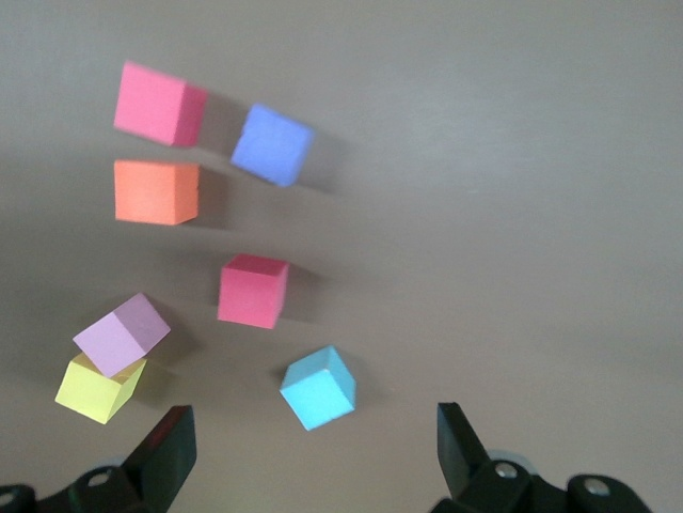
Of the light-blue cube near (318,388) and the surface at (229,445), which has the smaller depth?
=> light-blue cube near (318,388)
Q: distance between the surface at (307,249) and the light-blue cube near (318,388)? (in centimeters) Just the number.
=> 15.5
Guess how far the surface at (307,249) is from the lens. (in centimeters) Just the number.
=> 47.3
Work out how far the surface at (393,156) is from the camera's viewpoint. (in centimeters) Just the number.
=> 44.3
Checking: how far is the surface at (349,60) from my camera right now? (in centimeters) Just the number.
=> 42.1
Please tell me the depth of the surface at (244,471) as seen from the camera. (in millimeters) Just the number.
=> 553
